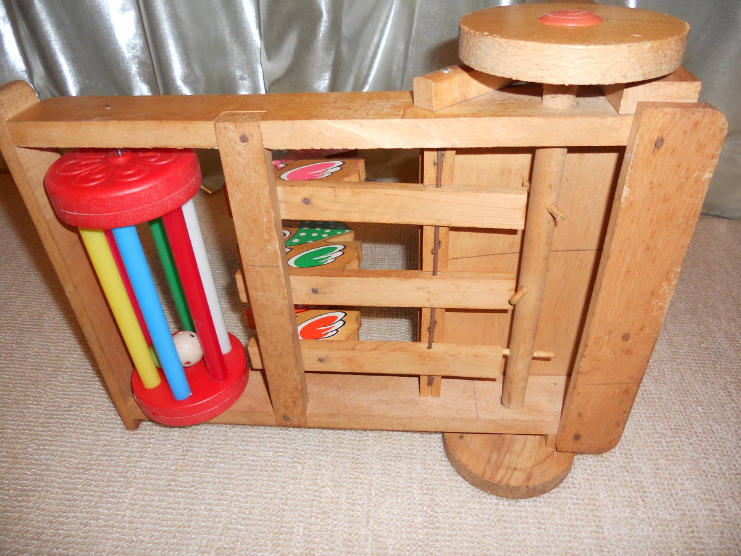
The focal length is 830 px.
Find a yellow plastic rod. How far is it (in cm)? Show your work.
Pixel: (121, 304)
Edges: (89, 229), (153, 386)
Span in pixels = sqrt((153 - 89)**2 + (386 - 229)**2) = 170 px
Real span ~ 8.5 cm
Distance = focal length * real span / span in pixels = 830 * 8.5 / 170 = 41.5 cm
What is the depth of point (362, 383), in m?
0.470
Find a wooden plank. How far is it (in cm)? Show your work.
Pixel: (323, 122)
Edges: (12, 122), (630, 122)
Span in pixels = 630 - 12 = 618 px
Real span ~ 27.0 cm
Distance = focal length * real span / span in pixels = 830 * 27.0 / 618 = 36.3 cm
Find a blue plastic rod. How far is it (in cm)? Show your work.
Pixel: (152, 309)
Edges: (122, 227), (183, 398)
Span in pixels = sqrt((183 - 122)**2 + (398 - 227)**2) = 182 px
Real span ~ 9.0 cm
Distance = focal length * real span / span in pixels = 830 * 9.0 / 182 = 41.0 cm
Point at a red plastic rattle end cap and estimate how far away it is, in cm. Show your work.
Pixel: (121, 185)
Edges: (47, 192), (199, 175)
Span in pixels = sqrt((199 - 47)**2 + (192 - 175)**2) = 153 px
Real span ~ 7.0 cm
Distance = focal length * real span / span in pixels = 830 * 7.0 / 153 = 38.0 cm
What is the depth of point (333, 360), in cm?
43.9
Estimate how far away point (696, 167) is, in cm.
34.9
